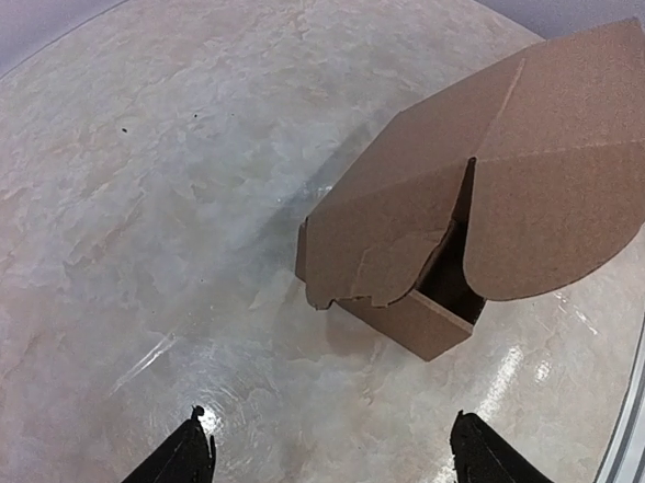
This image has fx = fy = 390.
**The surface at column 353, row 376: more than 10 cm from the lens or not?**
Yes.

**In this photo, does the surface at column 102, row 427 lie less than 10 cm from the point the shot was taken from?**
No.

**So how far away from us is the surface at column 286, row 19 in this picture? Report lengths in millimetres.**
Somewhere near 402 mm.

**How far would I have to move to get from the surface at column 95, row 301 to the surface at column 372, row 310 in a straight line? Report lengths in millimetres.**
That's roughly 176 mm.

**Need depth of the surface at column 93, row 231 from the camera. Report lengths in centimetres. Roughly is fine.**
About 24 cm.

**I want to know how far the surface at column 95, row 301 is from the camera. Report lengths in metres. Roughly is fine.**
Looks like 0.22 m.

